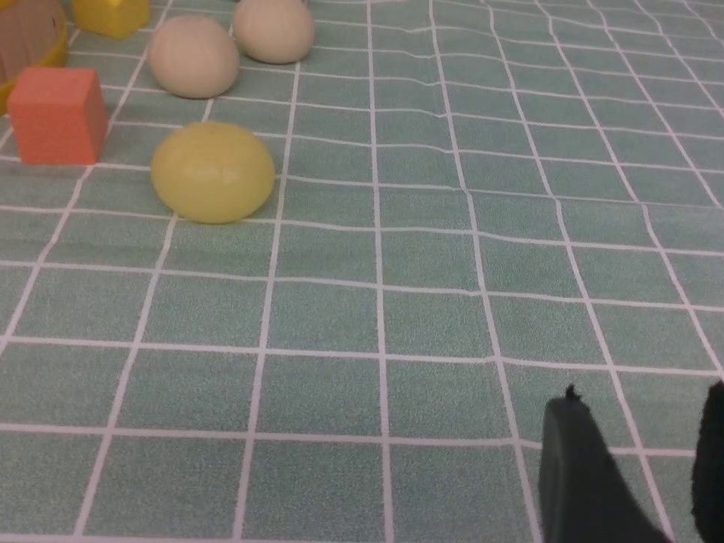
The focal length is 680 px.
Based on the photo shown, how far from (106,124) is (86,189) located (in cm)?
5.2

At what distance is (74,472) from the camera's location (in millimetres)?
227

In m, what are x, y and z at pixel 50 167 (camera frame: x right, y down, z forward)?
(-0.156, -0.052, 0.349)

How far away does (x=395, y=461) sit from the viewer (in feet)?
0.78

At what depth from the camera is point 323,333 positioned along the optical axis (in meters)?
0.28

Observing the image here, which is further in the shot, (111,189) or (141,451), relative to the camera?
(111,189)

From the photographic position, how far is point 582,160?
1.282ft

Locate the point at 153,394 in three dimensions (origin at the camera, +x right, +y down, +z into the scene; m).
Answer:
(-0.076, 0.045, 0.252)

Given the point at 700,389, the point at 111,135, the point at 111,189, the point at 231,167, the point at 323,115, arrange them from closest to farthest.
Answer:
the point at 700,389, the point at 231,167, the point at 111,189, the point at 111,135, the point at 323,115

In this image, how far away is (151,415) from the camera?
0.803 feet

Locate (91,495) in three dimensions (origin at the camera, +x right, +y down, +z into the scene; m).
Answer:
(-0.087, 0.072, 0.222)

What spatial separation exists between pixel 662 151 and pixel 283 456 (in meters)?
0.30

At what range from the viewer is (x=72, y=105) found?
330 millimetres

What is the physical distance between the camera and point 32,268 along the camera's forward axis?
0.970 ft

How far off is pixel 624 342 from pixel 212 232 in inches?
7.50

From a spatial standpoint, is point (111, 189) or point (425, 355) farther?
point (111, 189)

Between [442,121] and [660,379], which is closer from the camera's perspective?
[660,379]

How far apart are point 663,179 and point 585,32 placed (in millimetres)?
191

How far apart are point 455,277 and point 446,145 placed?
0.11 metres

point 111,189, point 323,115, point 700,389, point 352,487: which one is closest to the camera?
point 352,487

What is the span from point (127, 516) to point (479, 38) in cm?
40.9

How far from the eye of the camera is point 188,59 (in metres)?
0.40

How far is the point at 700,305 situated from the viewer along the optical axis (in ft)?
1.01
